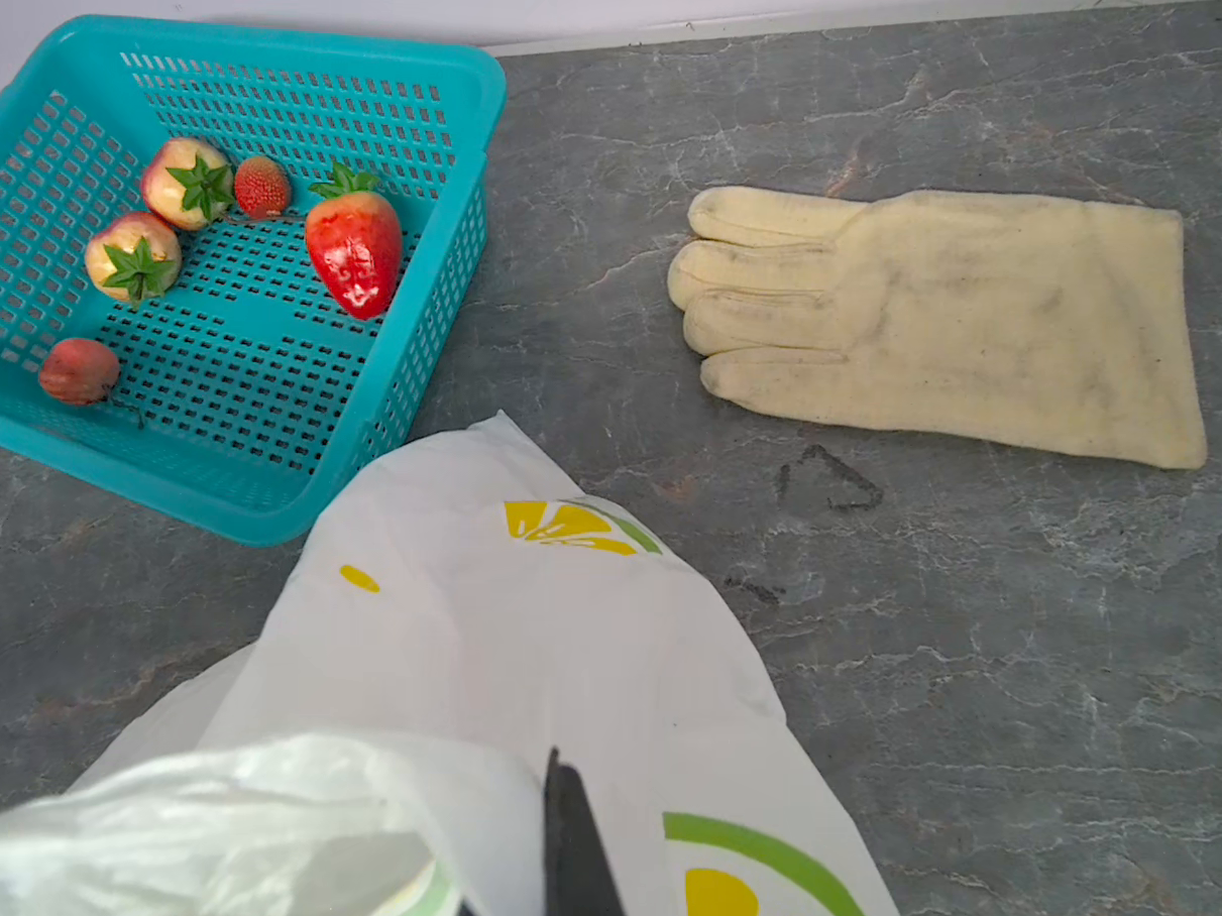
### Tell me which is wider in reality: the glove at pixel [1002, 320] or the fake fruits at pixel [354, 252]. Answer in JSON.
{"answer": "glove"}

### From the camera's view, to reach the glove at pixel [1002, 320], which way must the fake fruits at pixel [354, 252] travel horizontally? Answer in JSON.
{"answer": "right"}

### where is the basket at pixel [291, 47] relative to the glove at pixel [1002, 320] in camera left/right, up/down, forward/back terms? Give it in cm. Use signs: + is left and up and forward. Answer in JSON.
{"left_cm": 38.0, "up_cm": 15.7, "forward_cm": 5.4}

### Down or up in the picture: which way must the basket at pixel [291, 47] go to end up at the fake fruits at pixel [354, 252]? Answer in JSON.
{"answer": "down"}

